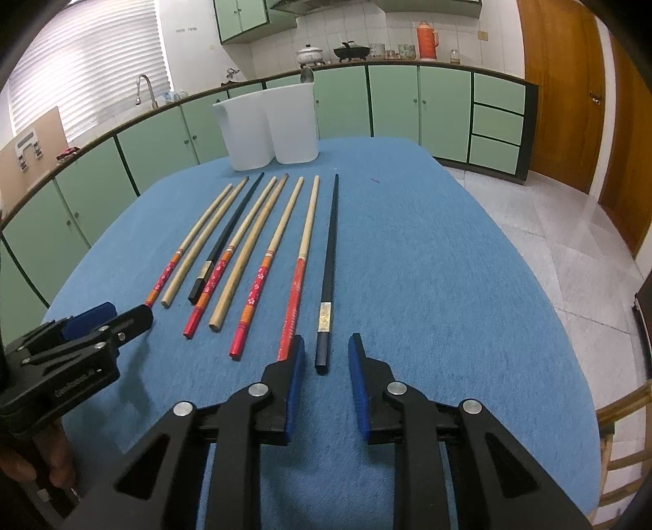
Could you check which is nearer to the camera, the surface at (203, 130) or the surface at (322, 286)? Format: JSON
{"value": "surface at (322, 286)"}

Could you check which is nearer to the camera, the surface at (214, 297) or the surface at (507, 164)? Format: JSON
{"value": "surface at (214, 297)"}

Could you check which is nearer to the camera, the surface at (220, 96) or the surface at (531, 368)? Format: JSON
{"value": "surface at (531, 368)"}

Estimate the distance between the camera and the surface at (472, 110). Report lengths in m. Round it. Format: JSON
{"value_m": 1.17}

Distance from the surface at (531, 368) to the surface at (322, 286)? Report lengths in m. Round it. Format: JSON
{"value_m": 0.14}

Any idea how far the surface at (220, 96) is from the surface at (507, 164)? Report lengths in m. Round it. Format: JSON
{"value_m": 2.14}

